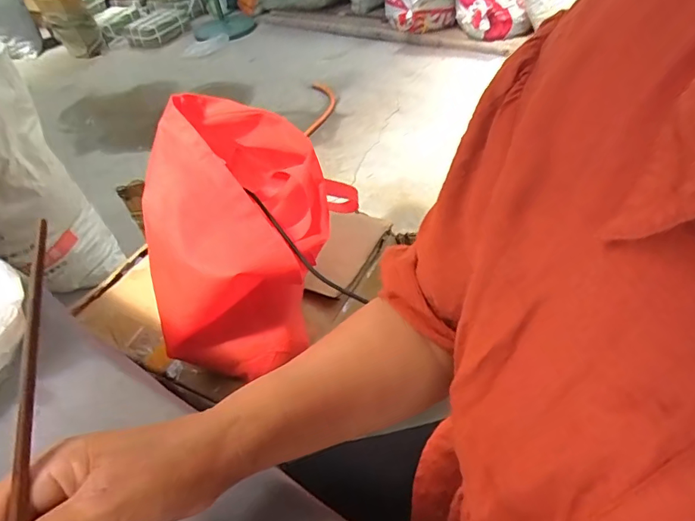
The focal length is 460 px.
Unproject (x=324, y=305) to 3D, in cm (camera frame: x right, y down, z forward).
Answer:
(-3.6, 7.1, 72.8)

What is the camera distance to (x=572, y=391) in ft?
0.694

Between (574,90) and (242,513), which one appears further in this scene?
(242,513)

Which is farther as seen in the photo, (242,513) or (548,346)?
(242,513)

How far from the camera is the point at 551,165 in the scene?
0.213 metres

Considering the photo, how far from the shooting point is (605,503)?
20.4cm

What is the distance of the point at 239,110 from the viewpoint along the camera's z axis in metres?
0.658

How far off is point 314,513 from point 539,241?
0.781 ft

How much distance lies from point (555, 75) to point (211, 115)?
550 millimetres

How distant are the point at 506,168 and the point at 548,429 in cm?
12.8

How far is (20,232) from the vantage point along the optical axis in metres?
1.344

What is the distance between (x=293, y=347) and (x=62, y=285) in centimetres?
126.5

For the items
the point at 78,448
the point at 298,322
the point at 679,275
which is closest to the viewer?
the point at 679,275

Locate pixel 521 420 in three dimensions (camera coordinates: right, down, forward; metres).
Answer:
(0.088, 0.081, 0.234)

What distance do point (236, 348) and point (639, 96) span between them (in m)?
0.537

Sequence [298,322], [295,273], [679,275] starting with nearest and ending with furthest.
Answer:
[679,275]
[295,273]
[298,322]

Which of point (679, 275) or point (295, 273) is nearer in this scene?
point (679, 275)

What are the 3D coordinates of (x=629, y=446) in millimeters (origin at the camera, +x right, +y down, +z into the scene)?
(117, 77, 190)

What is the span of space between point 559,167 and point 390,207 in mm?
1588

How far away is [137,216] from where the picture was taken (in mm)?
1059

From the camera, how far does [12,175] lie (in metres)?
1.208

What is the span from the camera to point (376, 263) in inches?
31.23

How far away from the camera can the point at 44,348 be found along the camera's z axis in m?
0.428
